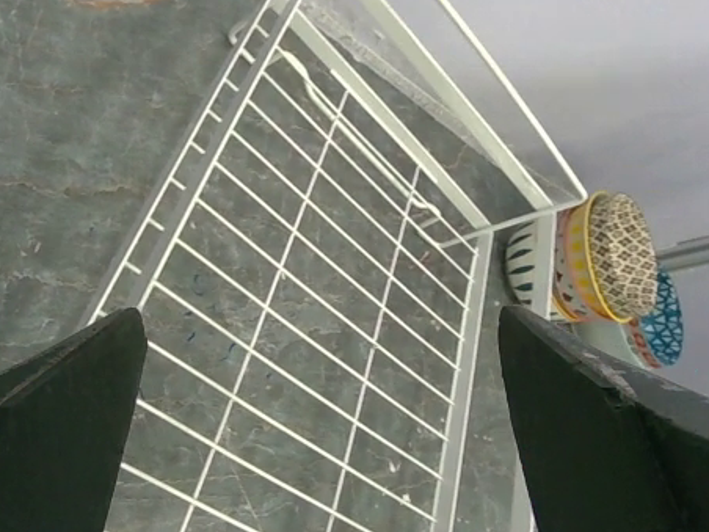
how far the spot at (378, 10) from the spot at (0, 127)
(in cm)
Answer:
22.8 cm
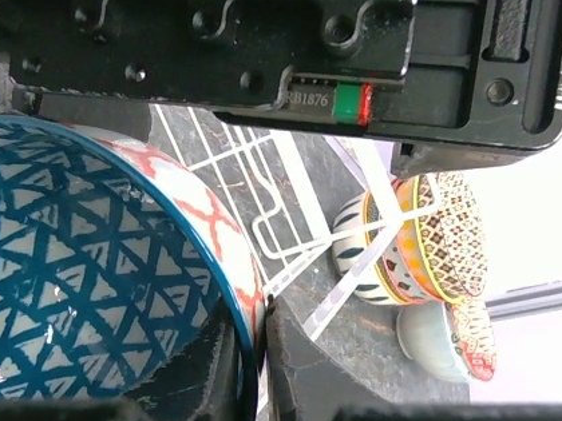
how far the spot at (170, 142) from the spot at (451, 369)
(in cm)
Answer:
35.3 cm
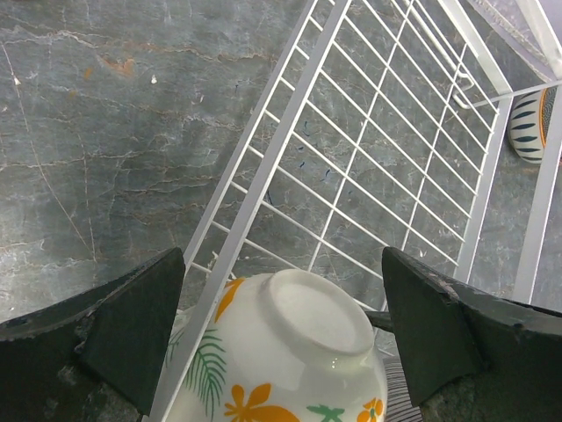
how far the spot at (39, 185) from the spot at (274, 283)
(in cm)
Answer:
14.4 cm
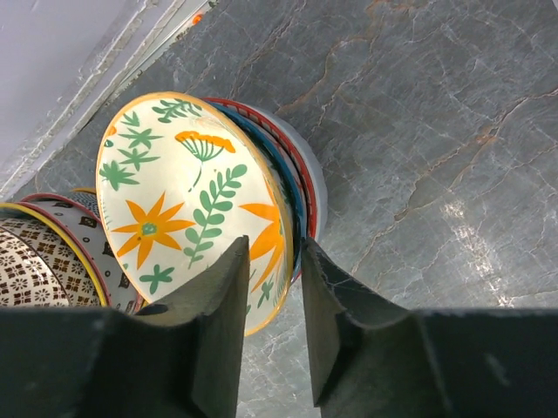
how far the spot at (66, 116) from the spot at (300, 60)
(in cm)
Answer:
21.8 cm
